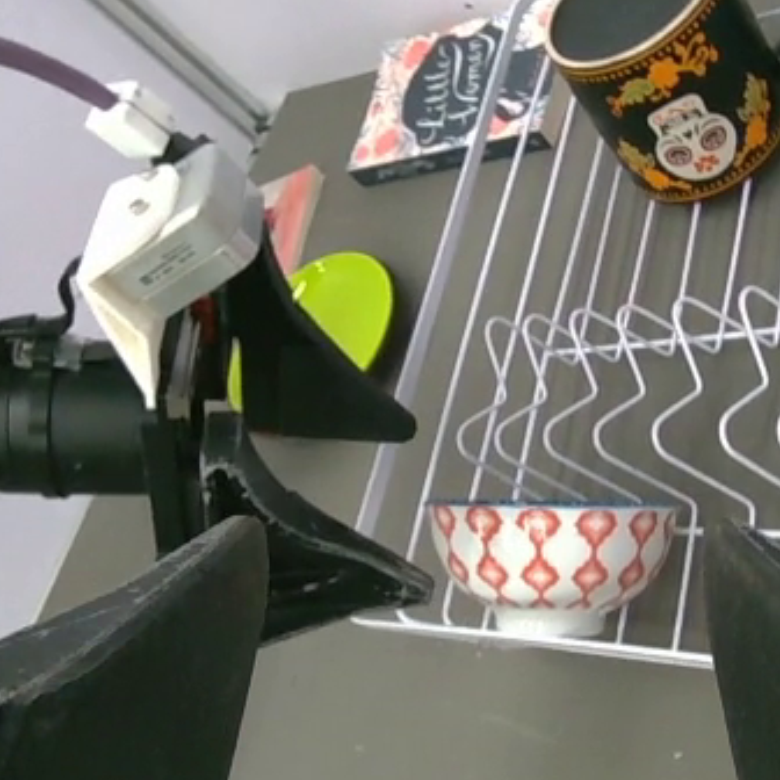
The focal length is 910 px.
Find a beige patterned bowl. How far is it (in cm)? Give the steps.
Position in the image: (549, 567)
Endpoints: (447, 568), (659, 572)
Size in the image = sqrt((659 - 447)^2 + (572 - 568)^2) = 212 px
Actual size ≈ 9.0 cm
Depth = focal length * actual size / size in the image = 910 * 9.0 / 212 = 38.6 cm
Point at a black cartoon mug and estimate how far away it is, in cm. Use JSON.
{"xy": [658, 45], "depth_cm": 44.4}
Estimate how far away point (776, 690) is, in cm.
11.0
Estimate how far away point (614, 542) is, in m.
0.370
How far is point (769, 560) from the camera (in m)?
0.120
